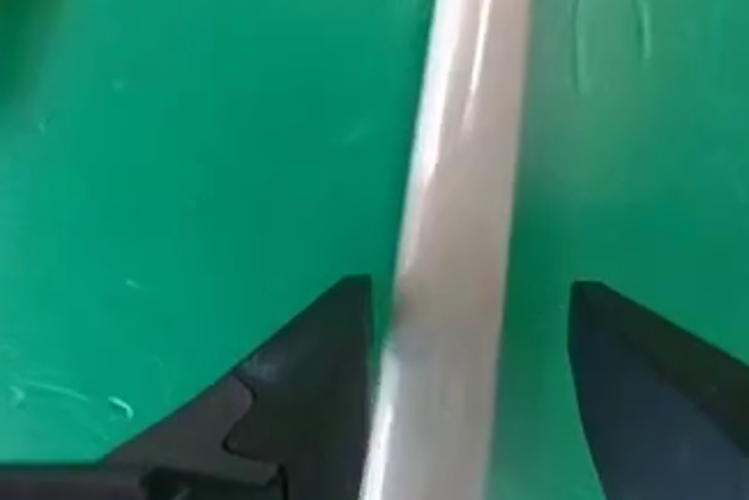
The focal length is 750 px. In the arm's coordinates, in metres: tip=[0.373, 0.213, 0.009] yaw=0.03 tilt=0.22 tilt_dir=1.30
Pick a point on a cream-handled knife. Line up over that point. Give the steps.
Cream-handled knife: pixel (455, 266)
Spot straight below the gripper: (474, 310)
Gap right in the picture ≈ -0.004 m
Gap up in the picture ≈ 0.007 m
Picture right, in the arm's axes = (cos(yaw), sin(yaw)) = (cos(0.03), sin(0.03)) = (1.000, 0.030)
Picture up, in the arm's axes = (-sin(yaw), cos(yaw)) = (-0.030, 1.000)
Move = gap right · picture right + gap up · picture up = -0.004 · (1.000, 0.030) + 0.007 · (-0.030, 1.000) = (-0.004, 0.007) m
New position = tip + move = (0.373, 0.213) + (-0.004, 0.007) = (0.369, 0.220) m
Length of the move = √((-0.004)² + 0.007²) = 0.008 m
Lined up to begin with (within 0.02 m)? 0.008 < 0.02, so yes
